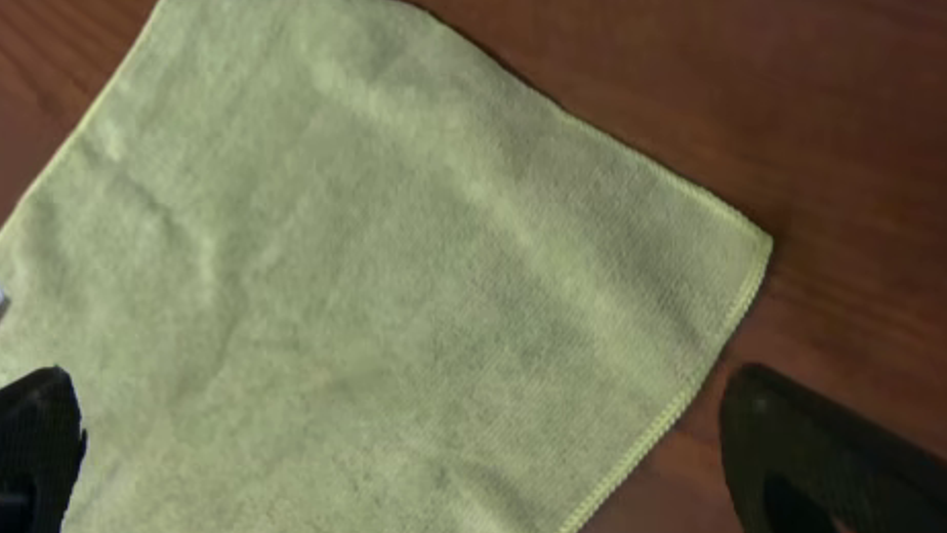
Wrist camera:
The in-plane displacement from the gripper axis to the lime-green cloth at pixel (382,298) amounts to 1cm left and 9cm down.
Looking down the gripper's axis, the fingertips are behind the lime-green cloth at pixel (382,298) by 16cm.
